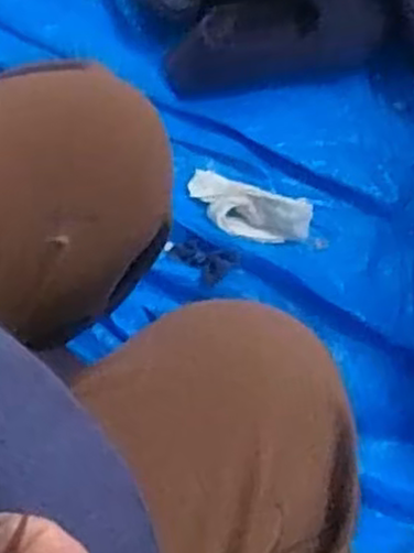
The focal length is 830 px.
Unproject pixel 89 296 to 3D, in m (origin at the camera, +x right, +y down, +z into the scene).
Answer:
(-0.060, 0.010, 0.415)

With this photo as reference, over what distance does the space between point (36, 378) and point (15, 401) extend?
1.4cm

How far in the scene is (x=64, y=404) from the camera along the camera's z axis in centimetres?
27.9

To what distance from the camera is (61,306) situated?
1.326ft

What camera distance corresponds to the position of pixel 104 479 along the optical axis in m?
0.262

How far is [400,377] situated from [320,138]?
27.7 centimetres

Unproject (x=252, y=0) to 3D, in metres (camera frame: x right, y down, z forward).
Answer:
(0.050, -0.309, 0.937)

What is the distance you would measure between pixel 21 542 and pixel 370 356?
2.192ft

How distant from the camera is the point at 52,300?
0.394m

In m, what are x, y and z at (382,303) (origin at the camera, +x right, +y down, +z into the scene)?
(0.179, 0.028, 0.877)

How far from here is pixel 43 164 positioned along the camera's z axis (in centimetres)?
36.0

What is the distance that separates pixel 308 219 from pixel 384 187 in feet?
0.344

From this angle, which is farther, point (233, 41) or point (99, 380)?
point (233, 41)

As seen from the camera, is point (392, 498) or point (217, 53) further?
point (217, 53)

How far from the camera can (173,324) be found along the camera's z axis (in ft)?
1.189

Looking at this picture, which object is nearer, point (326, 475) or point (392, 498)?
point (326, 475)

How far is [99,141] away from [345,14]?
679 mm

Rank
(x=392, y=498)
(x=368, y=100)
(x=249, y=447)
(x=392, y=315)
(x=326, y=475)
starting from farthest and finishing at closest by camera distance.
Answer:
(x=368, y=100) → (x=392, y=315) → (x=392, y=498) → (x=326, y=475) → (x=249, y=447)

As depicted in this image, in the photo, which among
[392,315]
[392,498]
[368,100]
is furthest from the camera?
[368,100]

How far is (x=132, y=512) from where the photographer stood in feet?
0.847

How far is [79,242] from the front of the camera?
0.368 metres

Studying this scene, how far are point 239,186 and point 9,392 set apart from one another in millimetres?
635

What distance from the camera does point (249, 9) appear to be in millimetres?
948
